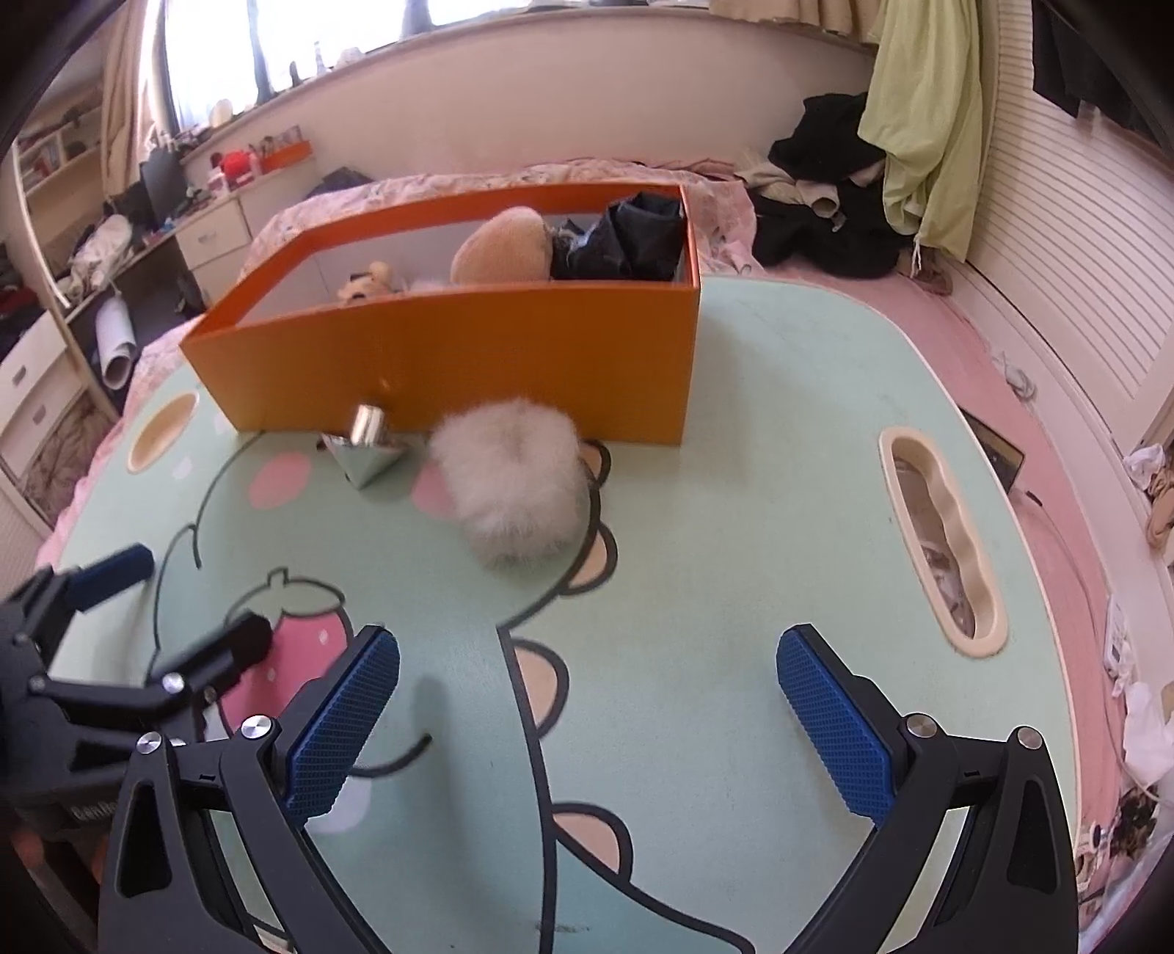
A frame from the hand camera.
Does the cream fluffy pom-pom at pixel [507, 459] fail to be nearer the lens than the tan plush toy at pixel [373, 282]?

no

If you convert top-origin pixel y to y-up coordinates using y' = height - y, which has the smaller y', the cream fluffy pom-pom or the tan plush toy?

the cream fluffy pom-pom

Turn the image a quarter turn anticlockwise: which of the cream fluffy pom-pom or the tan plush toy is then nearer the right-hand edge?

the cream fluffy pom-pom

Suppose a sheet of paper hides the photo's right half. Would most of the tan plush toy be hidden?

no

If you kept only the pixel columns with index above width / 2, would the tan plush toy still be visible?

no

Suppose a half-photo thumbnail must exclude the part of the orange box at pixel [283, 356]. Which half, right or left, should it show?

right

